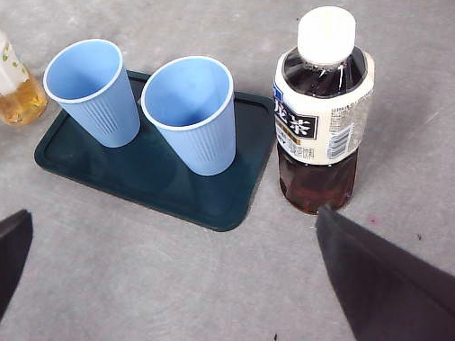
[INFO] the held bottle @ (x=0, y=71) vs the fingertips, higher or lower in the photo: Higher.
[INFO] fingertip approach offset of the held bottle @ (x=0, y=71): 34.3 cm.
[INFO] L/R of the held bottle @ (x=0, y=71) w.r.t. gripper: Left.
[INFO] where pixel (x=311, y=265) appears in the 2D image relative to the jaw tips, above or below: Below.
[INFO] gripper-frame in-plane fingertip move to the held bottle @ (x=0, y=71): Left by 19.5 cm, then down by 3.8 cm.
